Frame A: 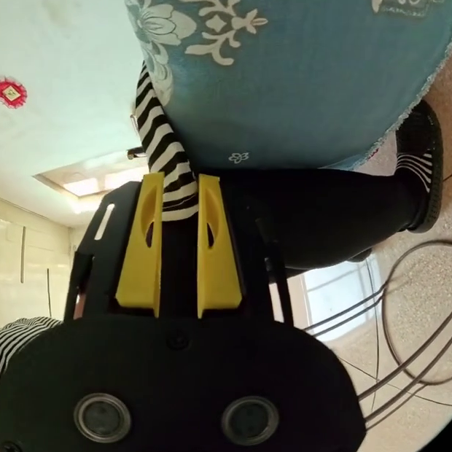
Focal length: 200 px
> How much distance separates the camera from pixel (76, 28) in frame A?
Somewhere near 37.7 cm.
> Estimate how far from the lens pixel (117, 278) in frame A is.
6.3 cm.
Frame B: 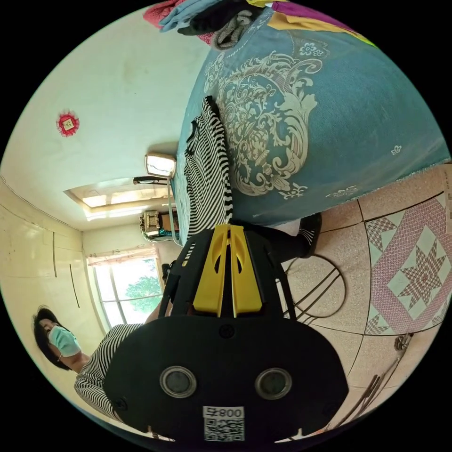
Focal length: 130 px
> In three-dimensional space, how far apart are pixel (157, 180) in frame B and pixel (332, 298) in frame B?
Just about 171.0 cm.
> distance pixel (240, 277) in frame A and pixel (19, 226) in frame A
Approximately 291.8 cm.
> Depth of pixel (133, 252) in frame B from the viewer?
Its depth is about 226.0 cm.
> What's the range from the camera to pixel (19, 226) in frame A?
Looks like 164.7 cm.
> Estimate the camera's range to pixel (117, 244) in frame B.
It's 221.3 cm away.
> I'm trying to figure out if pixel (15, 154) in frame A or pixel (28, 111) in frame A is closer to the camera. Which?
That would be pixel (28, 111) in frame A.
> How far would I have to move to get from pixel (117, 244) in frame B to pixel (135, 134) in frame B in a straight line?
It's about 250.1 cm.
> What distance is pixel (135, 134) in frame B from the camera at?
Around 64.7 cm.
